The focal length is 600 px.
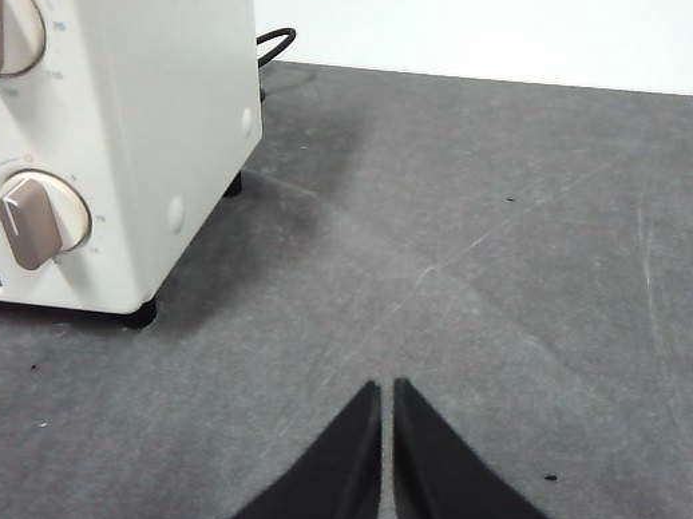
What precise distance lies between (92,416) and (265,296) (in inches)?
4.10

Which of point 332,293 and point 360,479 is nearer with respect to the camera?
point 360,479

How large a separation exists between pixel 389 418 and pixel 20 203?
16.9 centimetres

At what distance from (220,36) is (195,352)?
16.7 cm

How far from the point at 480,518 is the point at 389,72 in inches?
25.29

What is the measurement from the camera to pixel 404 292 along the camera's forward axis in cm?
33.9

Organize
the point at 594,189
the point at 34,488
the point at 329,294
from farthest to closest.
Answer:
1. the point at 594,189
2. the point at 329,294
3. the point at 34,488

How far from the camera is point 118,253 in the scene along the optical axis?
0.848ft

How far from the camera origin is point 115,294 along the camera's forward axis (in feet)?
0.888

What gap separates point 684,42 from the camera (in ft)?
1.979

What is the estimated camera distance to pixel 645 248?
38.3cm

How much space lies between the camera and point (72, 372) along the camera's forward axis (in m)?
0.282

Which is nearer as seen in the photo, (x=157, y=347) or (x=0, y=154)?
(x=0, y=154)

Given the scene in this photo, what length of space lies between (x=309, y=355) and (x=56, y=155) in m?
0.138

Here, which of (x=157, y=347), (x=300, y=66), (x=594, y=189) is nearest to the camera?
(x=157, y=347)

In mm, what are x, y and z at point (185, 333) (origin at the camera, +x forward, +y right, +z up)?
(305, -80, -37)

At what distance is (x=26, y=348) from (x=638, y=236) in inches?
14.37

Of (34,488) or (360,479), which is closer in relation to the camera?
(360,479)

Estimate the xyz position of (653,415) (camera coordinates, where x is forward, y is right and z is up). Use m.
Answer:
(0.266, 0.139, -0.071)

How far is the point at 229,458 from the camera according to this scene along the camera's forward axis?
0.246 m

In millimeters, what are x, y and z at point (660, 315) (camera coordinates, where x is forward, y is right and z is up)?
(326, 174, -31)

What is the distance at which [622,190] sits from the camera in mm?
450

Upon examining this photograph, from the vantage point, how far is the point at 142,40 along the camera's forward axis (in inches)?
9.70
